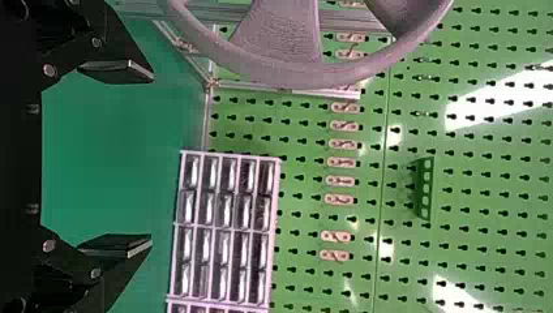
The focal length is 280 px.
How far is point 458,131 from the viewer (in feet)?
2.486

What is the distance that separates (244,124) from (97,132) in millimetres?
449

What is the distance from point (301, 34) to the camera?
0.813ft

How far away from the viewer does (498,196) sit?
29.34 inches

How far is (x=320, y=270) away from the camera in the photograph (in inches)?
29.73

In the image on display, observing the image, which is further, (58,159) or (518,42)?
(518,42)

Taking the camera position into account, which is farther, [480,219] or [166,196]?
[480,219]

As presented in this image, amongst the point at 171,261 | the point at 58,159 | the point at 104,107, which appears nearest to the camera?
the point at 58,159

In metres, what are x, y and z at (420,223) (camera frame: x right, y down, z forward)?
(0.383, 0.173, 0.752)

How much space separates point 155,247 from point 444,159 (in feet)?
2.424

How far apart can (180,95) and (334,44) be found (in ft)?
1.462

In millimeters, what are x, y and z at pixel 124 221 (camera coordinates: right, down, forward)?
(-239, 97, 437)

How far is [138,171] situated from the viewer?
46.8cm

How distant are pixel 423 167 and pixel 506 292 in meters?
0.396

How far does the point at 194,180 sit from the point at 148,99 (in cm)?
21.4

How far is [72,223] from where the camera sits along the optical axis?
0.330 meters

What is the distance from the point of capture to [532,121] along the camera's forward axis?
29.53 inches

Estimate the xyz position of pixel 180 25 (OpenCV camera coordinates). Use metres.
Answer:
(-0.077, -0.107, 0.223)

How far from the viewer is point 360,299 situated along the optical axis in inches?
29.33

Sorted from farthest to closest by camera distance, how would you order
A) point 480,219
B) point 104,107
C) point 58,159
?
point 480,219, point 104,107, point 58,159

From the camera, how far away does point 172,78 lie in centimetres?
56.4

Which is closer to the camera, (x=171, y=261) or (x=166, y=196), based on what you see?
(x=166, y=196)

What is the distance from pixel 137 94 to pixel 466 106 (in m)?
0.801
